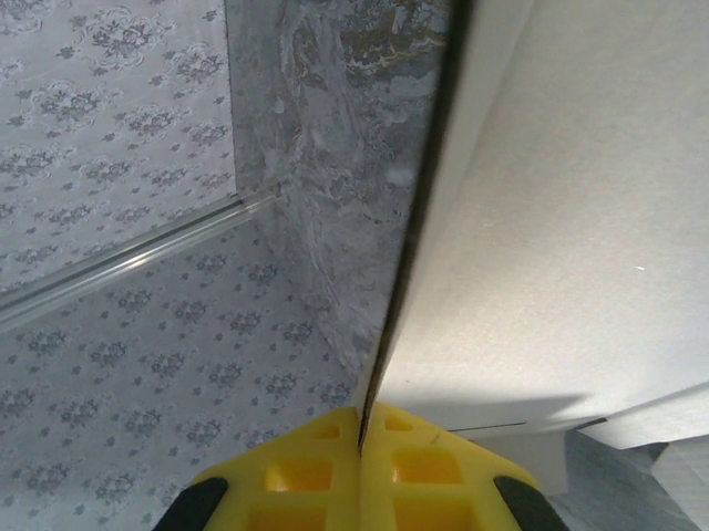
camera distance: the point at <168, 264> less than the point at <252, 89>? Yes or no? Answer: No
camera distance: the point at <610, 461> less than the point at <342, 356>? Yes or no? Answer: Yes
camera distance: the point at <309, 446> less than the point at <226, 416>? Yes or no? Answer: Yes
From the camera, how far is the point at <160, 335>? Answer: 26.3 in
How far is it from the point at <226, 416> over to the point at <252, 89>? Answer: 18.3 in
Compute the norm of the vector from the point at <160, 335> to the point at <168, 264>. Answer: 4.6 in
